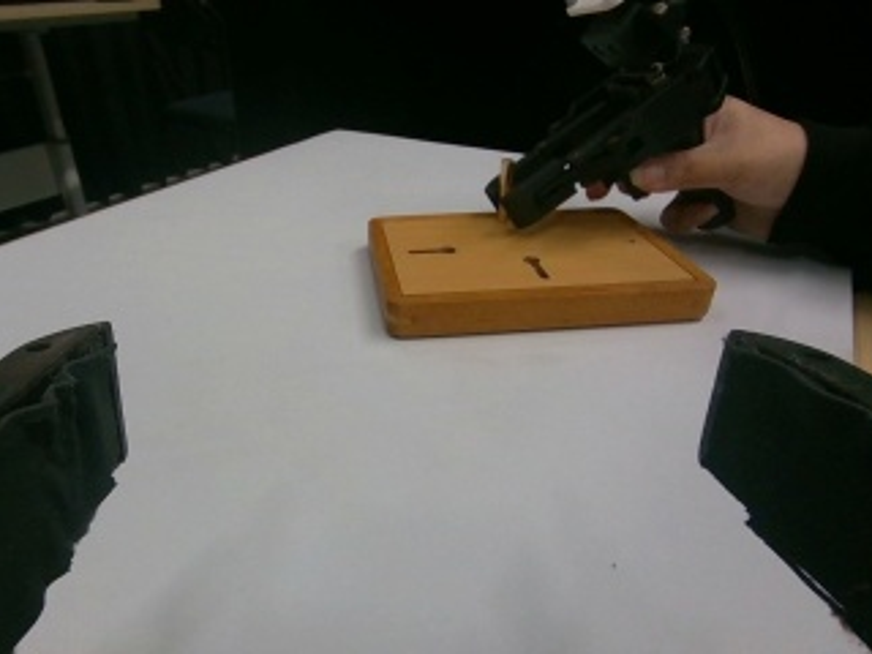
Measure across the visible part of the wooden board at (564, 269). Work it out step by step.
Actual span ≈ 17.2 cm
Endpoints: (376, 277), (694, 265)
Span in the image = √((694 − 376)² + (277 − 265)²) = 318 px
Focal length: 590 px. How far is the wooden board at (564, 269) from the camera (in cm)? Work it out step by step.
Distance from the camera = focal length × actual span / span in the image = 590 × 17.2 / 318 = 31.9 cm
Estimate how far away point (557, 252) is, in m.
0.338
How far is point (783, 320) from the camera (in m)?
0.310
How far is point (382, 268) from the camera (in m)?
0.325
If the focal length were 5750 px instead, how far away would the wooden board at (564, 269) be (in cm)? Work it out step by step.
Distance from the camera = focal length × actual span / span in the image = 5750 × 17.2 / 318 = 311.0 cm
